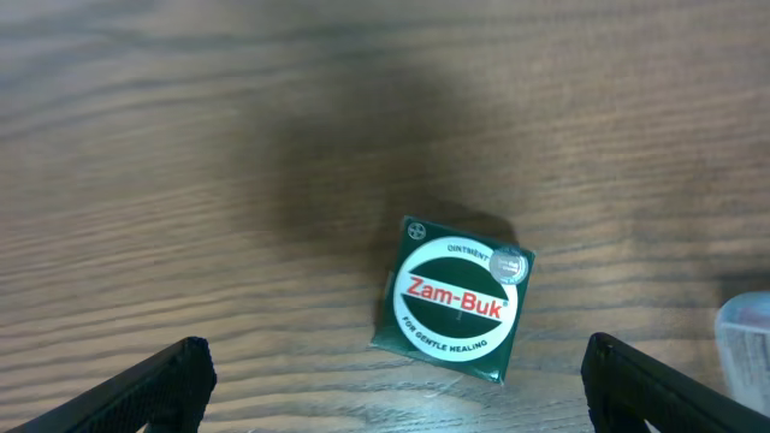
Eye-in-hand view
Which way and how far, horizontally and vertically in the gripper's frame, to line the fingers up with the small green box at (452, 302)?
30 millimetres to the right, then 40 millimetres down.
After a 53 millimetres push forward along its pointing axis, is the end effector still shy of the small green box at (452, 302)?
Yes.
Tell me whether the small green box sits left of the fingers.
No.
